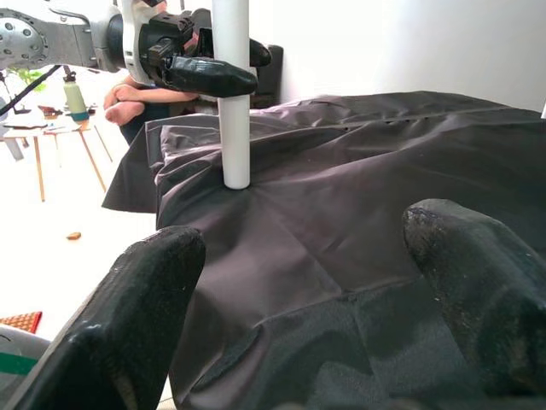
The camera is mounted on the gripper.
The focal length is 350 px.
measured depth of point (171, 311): 77 millimetres
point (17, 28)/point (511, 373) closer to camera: point (511, 373)
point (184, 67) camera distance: 254 millimetres
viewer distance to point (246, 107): 282 millimetres
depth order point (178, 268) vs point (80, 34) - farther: point (80, 34)
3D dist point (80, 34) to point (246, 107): 150 millimetres
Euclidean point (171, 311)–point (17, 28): 307 millimetres
